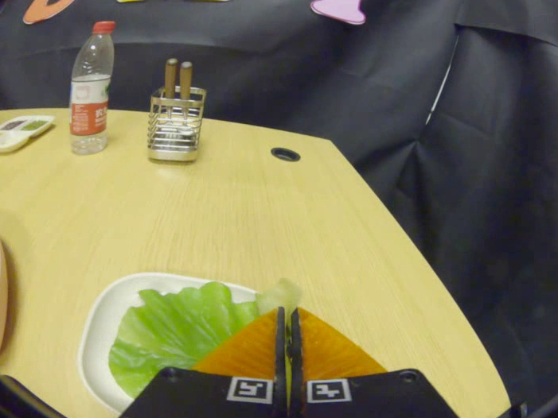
> am i right that point [393, 315] is further from camera than point [174, 286]
Write 1 for yes and 0 for no.
1
> In terms of distance to the camera, which is greater: the leafy greens located at [177, 330] or point [153, 236]?
Point [153, 236]
> Can you tell me which is farther away, point [139, 76] or point [428, 188]?
Point [428, 188]
> Say the depth of point [152, 150]. Give it in mm. A rough figure will do. Don't use digits.
Three hundred twenty-one millimetres
> Please tell me the depth of point [186, 252] as seen from the camera. Give it in mm. A rough figure will do. Don't use digits.
Two hundred nineteen millimetres
